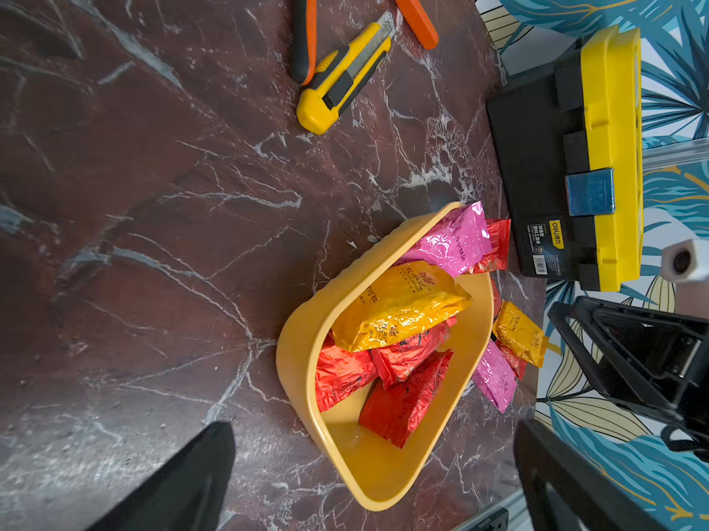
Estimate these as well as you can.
1. L/R offset to the orange-yellow tea bag at (x=414, y=295) from the tips?
A. left: 1.2 inches
B. right: 1.2 inches
B.
2. L/R offset to the yellow cutter knife from the tips?
A. left: 0.9 inches
B. right: 0.9 inches
A.
3. L/R offset to the shallow yellow plastic storage box at (x=379, y=469) from the tips?
right: 0.2 inches
4. L/R offset to the red tea bag at (x=396, y=406) from the tips?
A. left: 0.8 inches
B. right: 0.8 inches
B.
5. What's the along-axis gap between the gripper tips and the orange-yellow tea bag at (x=414, y=295)?
A. 5.2 inches
B. 3.1 inches
A.
6. To have my jaws aim straight at the shallow yellow plastic storage box at (x=379, y=469), which way in my camera view: up or down?
A. up
B. down
B.
